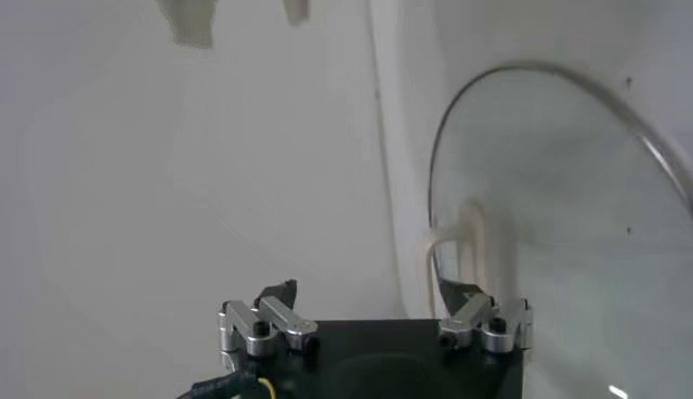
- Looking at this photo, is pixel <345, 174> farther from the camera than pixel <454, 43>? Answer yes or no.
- Yes.
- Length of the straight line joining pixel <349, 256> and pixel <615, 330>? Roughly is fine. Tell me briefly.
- Roughly 0.44 metres in a straight line.
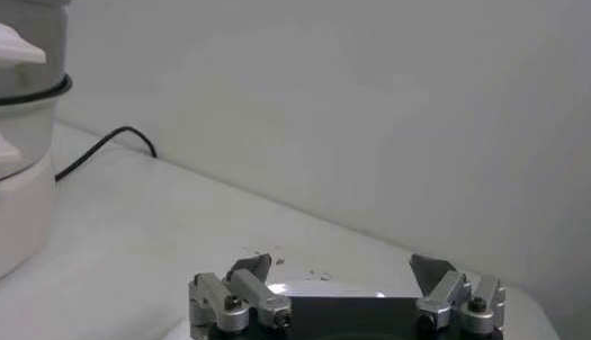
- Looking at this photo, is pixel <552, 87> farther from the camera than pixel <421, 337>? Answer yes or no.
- Yes.
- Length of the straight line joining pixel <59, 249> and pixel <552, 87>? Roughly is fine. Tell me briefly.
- Roughly 0.56 metres in a straight line.
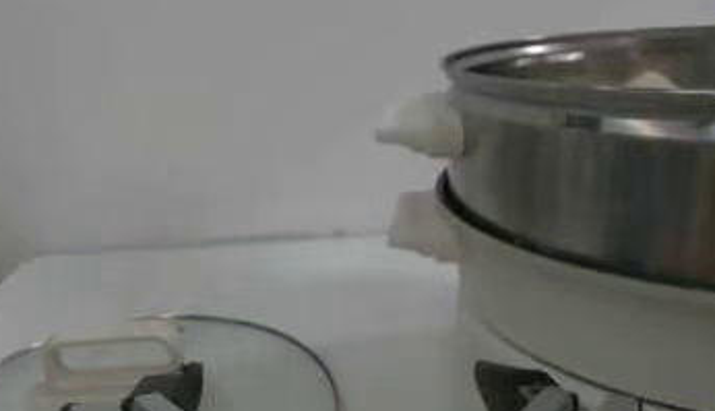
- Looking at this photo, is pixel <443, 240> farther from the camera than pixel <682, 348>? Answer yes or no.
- Yes.
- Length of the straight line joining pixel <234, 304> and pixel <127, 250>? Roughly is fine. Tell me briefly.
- Roughly 0.20 metres in a straight line.
